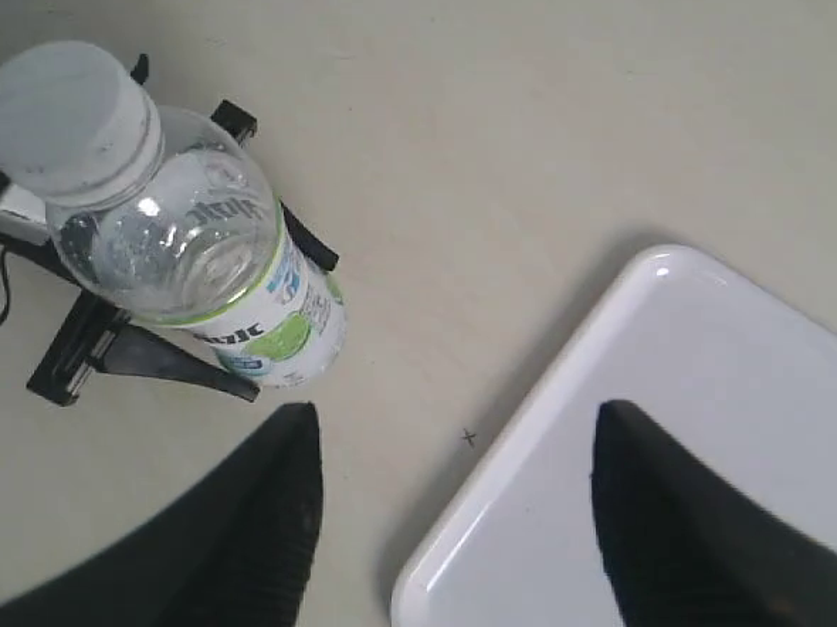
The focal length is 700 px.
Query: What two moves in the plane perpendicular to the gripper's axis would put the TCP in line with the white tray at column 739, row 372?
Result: 159 mm right, then 119 mm down.
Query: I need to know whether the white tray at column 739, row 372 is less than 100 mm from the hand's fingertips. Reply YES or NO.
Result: NO.
